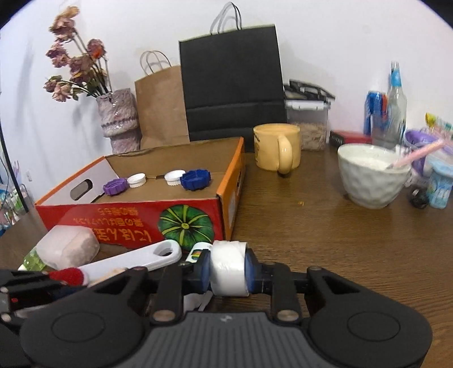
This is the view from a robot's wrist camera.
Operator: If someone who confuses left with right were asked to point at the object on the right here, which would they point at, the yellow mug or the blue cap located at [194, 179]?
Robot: The blue cap.
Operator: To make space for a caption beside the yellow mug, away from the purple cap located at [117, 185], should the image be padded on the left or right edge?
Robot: Right.
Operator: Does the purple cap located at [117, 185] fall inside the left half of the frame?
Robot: Yes.
